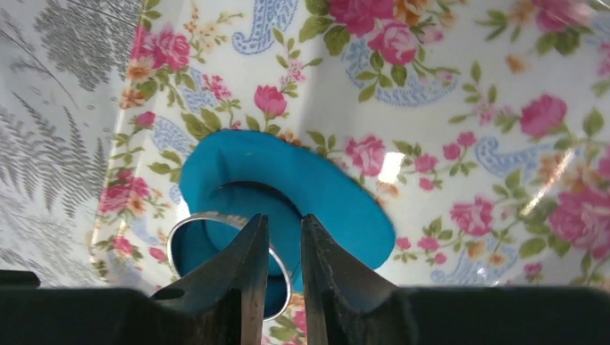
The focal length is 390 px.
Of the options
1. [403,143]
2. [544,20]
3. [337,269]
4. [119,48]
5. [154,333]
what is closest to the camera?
[154,333]

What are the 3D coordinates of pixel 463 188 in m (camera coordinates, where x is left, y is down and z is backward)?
(-0.067, 0.007, -0.166)

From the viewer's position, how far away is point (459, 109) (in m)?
0.151

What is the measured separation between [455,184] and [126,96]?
158mm

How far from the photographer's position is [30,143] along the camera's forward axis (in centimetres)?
25.7

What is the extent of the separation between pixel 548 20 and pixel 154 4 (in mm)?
148

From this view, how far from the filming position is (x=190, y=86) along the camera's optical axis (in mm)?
187

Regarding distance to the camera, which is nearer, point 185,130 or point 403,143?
point 403,143

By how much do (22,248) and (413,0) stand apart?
0.382 m

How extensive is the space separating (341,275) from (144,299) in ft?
0.184

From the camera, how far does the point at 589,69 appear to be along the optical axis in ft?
0.435

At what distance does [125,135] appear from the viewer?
203 millimetres

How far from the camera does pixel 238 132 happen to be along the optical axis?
18.8 cm

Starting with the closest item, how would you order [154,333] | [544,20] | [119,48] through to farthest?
[154,333] < [544,20] < [119,48]

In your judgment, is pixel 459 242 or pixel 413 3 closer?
pixel 413 3

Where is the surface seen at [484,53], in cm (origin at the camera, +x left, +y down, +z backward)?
(-6.4, -4.3, -14.0)

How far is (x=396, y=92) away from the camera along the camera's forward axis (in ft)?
0.510

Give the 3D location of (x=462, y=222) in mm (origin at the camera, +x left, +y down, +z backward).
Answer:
(-69, 22, -174)

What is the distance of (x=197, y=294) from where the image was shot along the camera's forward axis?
0.230ft

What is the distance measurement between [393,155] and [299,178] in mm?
46

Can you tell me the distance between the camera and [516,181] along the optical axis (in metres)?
0.158

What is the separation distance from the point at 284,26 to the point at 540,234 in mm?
138

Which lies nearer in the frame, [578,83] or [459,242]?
[578,83]
